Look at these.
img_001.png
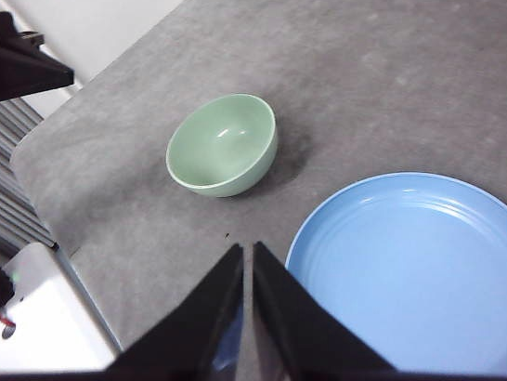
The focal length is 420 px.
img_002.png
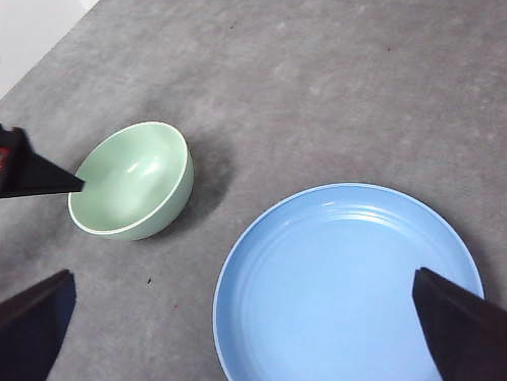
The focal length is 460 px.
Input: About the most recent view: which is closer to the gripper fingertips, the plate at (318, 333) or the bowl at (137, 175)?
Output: the plate
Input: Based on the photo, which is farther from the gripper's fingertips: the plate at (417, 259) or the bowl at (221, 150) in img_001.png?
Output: the bowl
